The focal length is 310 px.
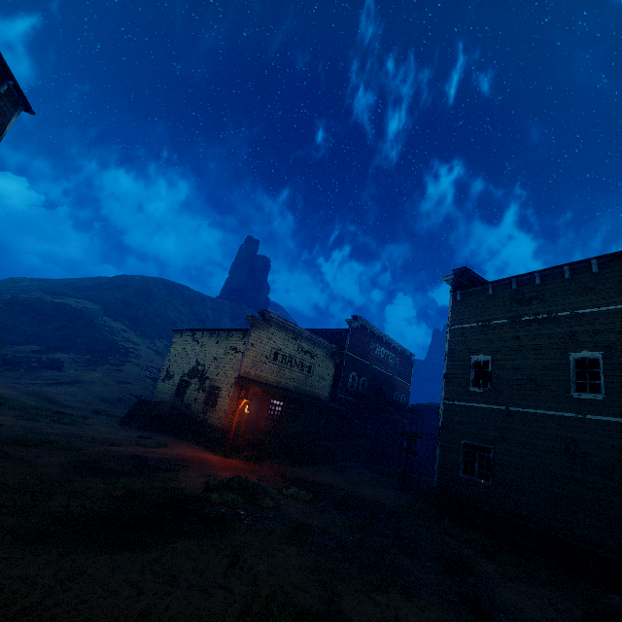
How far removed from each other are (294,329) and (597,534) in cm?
1803

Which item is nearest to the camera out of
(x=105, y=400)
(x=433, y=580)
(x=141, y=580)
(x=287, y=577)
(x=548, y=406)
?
(x=141, y=580)

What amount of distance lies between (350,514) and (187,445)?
9855 millimetres

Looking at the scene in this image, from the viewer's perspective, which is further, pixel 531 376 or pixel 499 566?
pixel 531 376

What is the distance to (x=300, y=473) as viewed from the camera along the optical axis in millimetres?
16078

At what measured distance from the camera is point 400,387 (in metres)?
38.2

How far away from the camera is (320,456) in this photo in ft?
74.5

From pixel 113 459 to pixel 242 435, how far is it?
737 cm

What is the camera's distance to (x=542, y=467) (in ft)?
38.1

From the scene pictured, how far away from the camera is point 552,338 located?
41.8 ft

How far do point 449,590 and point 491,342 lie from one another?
1069 centimetres

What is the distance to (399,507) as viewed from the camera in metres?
13.7

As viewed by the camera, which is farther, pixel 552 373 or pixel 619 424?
pixel 552 373

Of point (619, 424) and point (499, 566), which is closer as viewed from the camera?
point (499, 566)

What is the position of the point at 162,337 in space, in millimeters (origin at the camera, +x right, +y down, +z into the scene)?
(-26360, 4753, 55312)

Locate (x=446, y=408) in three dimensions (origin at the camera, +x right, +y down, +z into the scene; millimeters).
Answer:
(6835, 4924, 15680)

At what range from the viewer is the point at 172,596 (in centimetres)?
471

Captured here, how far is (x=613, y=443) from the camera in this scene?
1023cm

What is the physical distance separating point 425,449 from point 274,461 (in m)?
31.1

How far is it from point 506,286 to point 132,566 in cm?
1694

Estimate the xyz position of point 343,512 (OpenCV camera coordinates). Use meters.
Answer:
(1.16, 7.20, 11.11)

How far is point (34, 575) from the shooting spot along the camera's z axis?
4508mm

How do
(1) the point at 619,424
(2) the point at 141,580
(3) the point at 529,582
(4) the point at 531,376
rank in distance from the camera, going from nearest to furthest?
(2) the point at 141,580, (3) the point at 529,582, (1) the point at 619,424, (4) the point at 531,376
